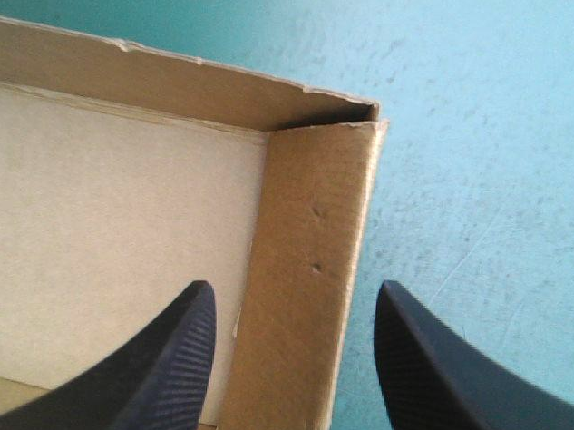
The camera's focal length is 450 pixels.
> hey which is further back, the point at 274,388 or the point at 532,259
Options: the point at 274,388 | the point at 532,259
the point at 532,259
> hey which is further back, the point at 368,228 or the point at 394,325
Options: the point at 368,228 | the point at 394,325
the point at 368,228
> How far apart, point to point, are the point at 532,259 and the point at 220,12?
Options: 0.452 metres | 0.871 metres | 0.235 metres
0.235 metres
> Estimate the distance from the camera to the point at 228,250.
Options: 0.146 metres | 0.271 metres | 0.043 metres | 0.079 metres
0.271 metres
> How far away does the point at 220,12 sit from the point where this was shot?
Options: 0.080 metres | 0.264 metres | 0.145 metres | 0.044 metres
0.264 metres
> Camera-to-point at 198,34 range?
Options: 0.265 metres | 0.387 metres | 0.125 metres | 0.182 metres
0.265 metres
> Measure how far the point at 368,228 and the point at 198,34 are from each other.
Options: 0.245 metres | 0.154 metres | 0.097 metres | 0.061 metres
0.154 metres
